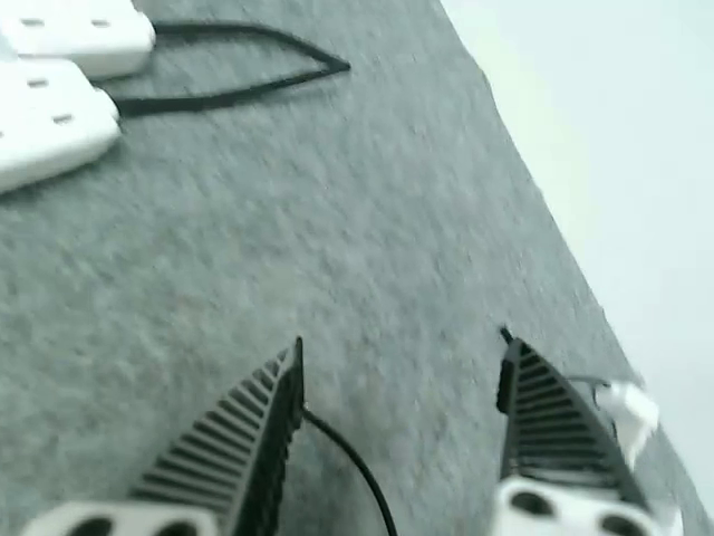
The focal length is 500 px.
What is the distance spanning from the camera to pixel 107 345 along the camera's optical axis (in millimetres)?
158

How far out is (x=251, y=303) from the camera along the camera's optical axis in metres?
0.198

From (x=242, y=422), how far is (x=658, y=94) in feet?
1.314

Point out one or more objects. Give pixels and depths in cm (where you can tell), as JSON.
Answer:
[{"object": "outlet socket", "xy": [46, 124], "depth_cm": 14.5}, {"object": "thin black cable", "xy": [357, 462]}, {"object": "grey mat", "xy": [368, 200], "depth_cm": 26.6}]

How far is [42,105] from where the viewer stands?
14.7 cm

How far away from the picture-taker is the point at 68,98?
153mm

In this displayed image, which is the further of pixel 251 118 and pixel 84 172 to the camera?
pixel 251 118

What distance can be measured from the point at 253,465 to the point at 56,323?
9.8cm

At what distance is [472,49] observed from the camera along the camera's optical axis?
414mm

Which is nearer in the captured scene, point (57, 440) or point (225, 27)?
point (57, 440)

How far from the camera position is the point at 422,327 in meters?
0.267

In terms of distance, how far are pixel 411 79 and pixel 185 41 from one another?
0.538ft

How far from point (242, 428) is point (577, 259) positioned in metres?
0.419

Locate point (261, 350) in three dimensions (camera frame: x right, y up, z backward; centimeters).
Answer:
(-3.6, -3.1, -19.5)

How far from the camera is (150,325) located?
0.553ft

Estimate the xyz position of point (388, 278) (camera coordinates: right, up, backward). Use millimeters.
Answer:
(18, -5, -260)

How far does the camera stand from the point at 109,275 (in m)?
0.165

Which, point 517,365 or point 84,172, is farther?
point 84,172
